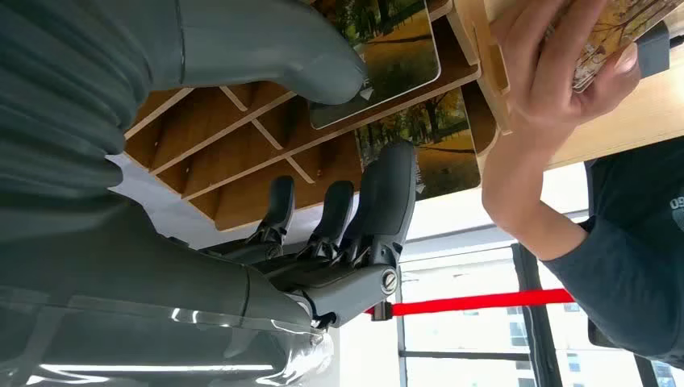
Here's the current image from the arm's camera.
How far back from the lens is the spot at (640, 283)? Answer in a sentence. It's 45 cm away.
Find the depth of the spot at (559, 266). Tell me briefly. About 46 cm from the camera.
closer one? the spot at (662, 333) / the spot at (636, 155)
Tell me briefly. the spot at (662, 333)
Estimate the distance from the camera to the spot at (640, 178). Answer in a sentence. I'd estimate 54 cm.
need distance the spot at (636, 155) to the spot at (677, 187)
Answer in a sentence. My estimate is 8 cm.
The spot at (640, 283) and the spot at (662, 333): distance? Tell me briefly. approx 7 cm
